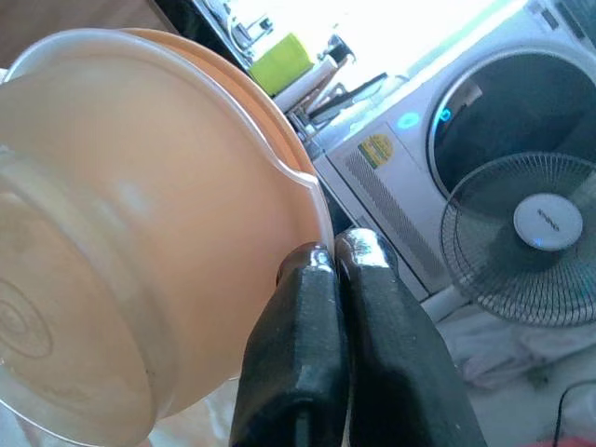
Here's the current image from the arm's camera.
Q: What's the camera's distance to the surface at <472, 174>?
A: 75.7 cm
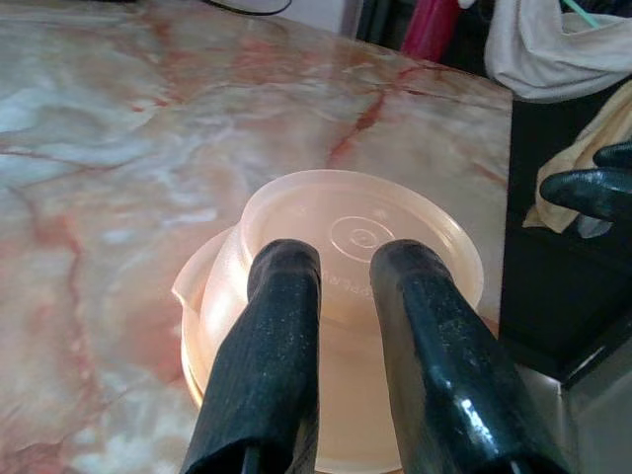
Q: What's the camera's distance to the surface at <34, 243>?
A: 19.4 cm
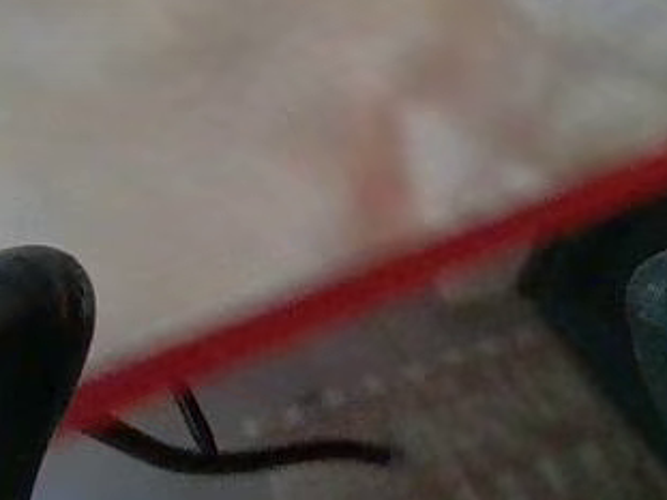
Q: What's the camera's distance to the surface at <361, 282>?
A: 16.4 cm
